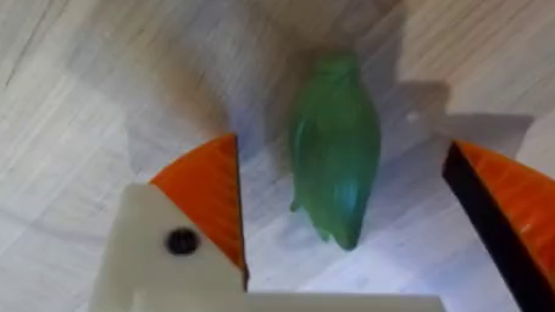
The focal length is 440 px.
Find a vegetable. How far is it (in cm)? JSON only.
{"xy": [334, 150], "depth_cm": 18.0}
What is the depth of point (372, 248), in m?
0.240
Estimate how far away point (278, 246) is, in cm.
23.6
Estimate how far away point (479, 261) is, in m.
0.249
